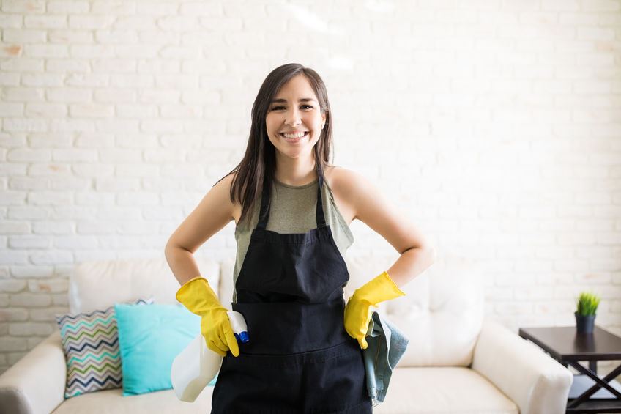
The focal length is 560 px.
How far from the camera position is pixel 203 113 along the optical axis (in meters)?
2.87

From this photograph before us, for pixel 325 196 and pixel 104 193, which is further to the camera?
pixel 104 193

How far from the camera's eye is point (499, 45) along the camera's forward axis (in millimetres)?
2959

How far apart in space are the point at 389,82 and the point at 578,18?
3.52ft

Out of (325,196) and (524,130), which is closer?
(325,196)

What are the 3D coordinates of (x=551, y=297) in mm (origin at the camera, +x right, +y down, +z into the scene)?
(1319, 498, 3062)

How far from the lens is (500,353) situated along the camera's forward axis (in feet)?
8.00

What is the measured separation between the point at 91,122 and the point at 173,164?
1.50 feet

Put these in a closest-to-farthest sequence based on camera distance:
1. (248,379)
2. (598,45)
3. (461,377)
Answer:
(248,379), (461,377), (598,45)

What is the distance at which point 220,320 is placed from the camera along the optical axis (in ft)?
4.67

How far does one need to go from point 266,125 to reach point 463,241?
5.99 feet

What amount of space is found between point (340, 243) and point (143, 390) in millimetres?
1276

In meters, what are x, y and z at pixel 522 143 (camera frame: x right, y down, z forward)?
(1.14, -0.34, 3.01)

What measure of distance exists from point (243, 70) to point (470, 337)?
68.1 inches

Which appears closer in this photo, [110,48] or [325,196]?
[325,196]

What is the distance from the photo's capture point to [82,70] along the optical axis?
2.80 metres

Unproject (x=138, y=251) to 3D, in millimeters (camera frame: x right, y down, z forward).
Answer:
(-889, 231, 2891)

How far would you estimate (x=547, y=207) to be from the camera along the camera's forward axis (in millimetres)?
3039

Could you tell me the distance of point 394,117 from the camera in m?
2.94

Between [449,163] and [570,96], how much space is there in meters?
0.75

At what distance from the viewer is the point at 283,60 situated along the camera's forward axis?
2.87 metres

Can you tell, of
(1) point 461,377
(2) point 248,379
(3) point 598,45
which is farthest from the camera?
(3) point 598,45

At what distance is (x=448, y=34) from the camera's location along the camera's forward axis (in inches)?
115
